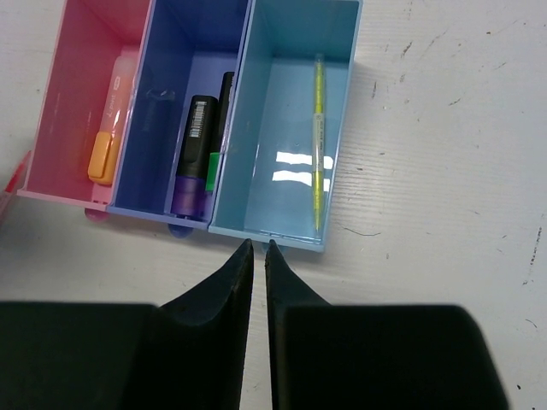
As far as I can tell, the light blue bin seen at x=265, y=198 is 282 mm from the camera.
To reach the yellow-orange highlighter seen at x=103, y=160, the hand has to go left.
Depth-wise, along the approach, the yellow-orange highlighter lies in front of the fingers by 135 mm.
